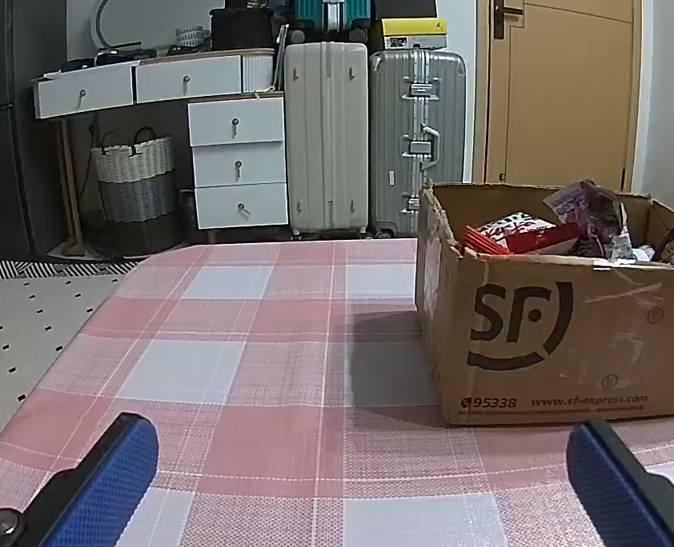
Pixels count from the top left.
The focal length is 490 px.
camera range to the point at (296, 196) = 7.1 feet
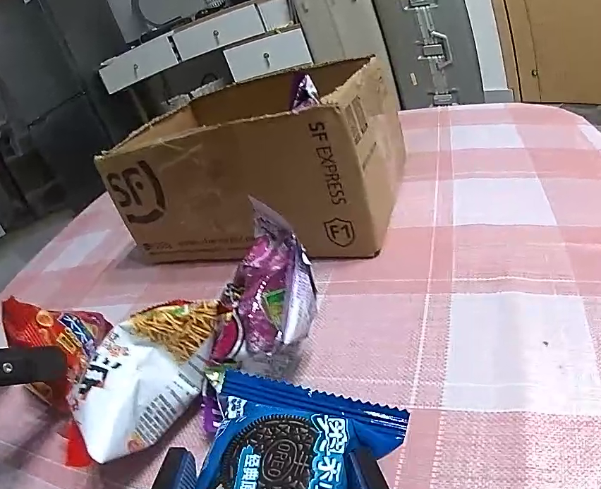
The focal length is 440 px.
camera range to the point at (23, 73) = 7.1 feet
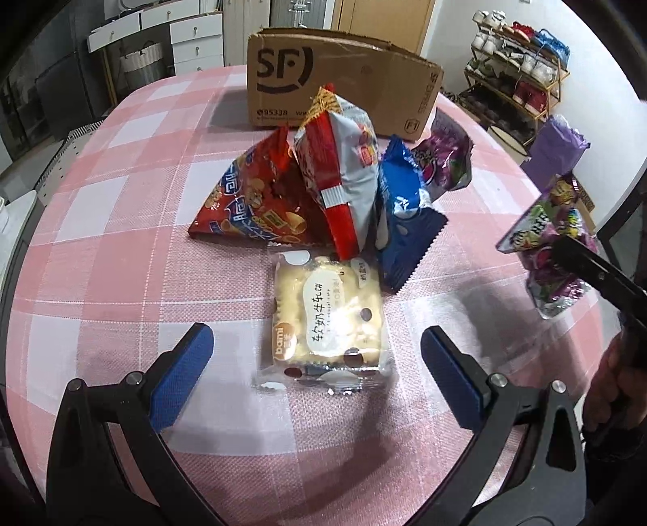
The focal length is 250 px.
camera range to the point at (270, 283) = 0.6 feet
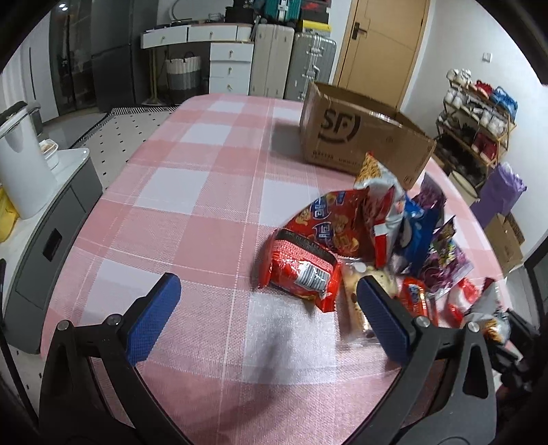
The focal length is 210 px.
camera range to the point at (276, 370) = 0.5 feet
